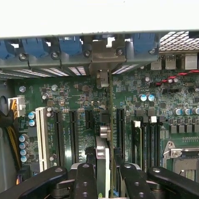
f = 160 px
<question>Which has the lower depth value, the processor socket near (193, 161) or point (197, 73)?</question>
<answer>Point (197, 73)</answer>
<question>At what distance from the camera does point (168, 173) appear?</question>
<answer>9.5 centimeters</answer>
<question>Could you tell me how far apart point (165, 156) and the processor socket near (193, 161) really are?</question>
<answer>4.0 centimeters</answer>
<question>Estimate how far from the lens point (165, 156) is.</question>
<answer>22.0 centimeters</answer>
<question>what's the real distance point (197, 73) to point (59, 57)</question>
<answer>16.4 centimeters</answer>
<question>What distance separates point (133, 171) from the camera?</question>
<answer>9.8 centimeters</answer>
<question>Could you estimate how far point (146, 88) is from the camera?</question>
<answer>21.6 centimeters</answer>
